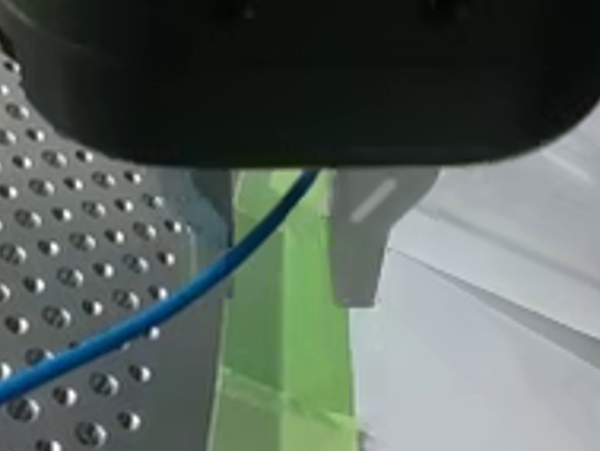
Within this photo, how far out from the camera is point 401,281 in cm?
40.7

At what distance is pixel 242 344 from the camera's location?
32.4cm

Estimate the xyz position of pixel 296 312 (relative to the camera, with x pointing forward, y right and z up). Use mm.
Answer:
(352, -1, -32)

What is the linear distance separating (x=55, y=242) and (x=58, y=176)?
38mm

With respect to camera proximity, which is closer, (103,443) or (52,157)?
(103,443)

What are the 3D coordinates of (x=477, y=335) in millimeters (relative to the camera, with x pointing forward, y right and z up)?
(406, 73, -45)

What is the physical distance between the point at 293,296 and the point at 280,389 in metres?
0.05

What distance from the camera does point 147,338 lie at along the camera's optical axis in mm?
303

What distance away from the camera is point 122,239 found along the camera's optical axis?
1.105ft

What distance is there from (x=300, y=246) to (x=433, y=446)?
9.7 cm

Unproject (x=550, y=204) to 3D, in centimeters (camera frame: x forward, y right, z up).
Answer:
(57.8, 14.5, 1.2)

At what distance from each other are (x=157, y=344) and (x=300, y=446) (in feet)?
0.18

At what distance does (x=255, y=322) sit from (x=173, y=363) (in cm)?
4.5

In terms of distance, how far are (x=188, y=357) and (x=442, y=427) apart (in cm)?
9.9

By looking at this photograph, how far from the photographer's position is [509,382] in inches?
15.37

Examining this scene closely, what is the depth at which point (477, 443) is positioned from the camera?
13.73 inches

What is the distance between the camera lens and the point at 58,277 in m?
0.30

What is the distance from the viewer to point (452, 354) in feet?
1.26

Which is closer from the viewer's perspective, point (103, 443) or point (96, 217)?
point (103, 443)

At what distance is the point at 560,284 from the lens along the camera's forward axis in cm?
48.7

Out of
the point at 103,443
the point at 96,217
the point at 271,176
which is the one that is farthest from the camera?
the point at 271,176

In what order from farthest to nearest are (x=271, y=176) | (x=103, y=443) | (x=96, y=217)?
(x=271, y=176) > (x=96, y=217) > (x=103, y=443)
